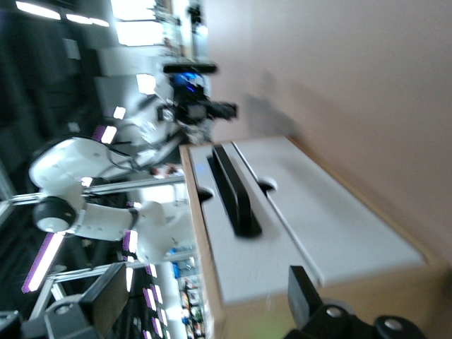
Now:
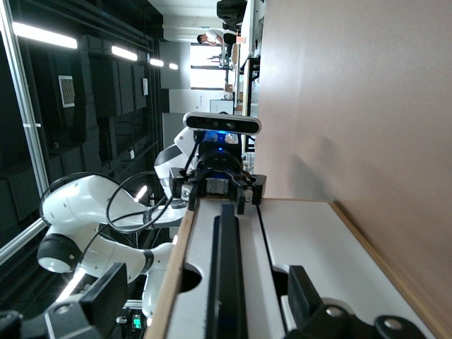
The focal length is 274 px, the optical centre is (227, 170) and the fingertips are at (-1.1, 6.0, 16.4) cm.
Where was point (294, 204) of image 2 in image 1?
[259, 140]
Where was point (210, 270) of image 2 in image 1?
[217, 187]
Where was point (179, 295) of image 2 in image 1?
[203, 207]
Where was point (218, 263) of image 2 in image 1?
[226, 176]
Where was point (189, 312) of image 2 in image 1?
[214, 217]
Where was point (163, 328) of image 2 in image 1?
[202, 224]
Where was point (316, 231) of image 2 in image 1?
[279, 155]
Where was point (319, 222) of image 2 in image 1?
[281, 149]
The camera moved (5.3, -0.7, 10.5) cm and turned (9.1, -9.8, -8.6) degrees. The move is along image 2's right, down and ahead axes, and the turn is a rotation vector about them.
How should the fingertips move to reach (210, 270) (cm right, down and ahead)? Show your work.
Match in image 1: (217, 187)
Lens distortion: small
With the camera's turn undone = (217, 187) rotated by (-9.1, 9.8, 8.6) degrees = (258, 234)
Disparity in x = 258 - 210 = 48 px
Pixels from centre = 258 - 227 = 31 px
Depth = (focal length × move right - pixels from centre × move ahead) / disparity = (274 × 5.3 - 31 × 10.5) / 48 = (1452.2 - 325.5) / 48 = 1126.7 / 48 = 23.5 cm
Right of the camera = (x - centre x) × depth / focal length = (210 - 227) × 23.5 / 274 = -1.5 cm
Down from the camera = (y - centre y) × depth / focal length = (270 - 170) × 23.5 / 274 = 8.6 cm
Offset = (right, down, depth) - fingertips = (-1.5, 8.6, 23.5) - (-1.1, 6.0, 16.4) = (-0.4, 2.6, 7.1) cm
Is that point where the fingertips would close? no
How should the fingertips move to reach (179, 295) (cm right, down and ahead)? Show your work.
Match in image 1: (203, 207)
Lens distortion: small
With the camera's turn undone = (203, 207) rotated by (-9.1, 9.8, 8.6) degrees = (241, 252)
Disparity in x = 241 - 179 = 62 px
Pixels from centre = 241 - 227 = 14 px
Depth = (focal length × move right - pixels from centre × move ahead) / disparity = (274 × 5.3 - 14 × 10.5) / 62 = (1452.2 - 147) / 62 = 1305.2 / 62 = 21.1 cm
Right of the camera ≈ -3.8 cm
Down from the camera ≈ 9.7 cm
Offset = (right, down, depth) - fingertips = (-3.8, 9.7, 21.1) - (-1.1, 6.0, 16.4) = (-2.7, 3.7, 4.7) cm
Is that point where the fingertips would close? no
